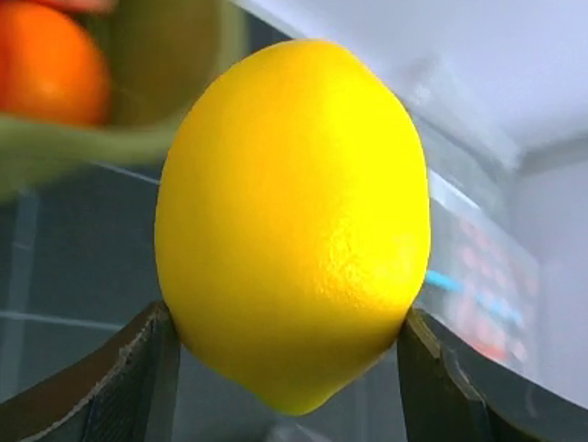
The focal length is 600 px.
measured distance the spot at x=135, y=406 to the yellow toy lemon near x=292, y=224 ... 46 mm
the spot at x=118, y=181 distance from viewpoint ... 414 mm
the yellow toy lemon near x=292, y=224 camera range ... 122 mm
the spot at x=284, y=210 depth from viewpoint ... 122 mm
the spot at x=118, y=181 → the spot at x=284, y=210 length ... 316 mm
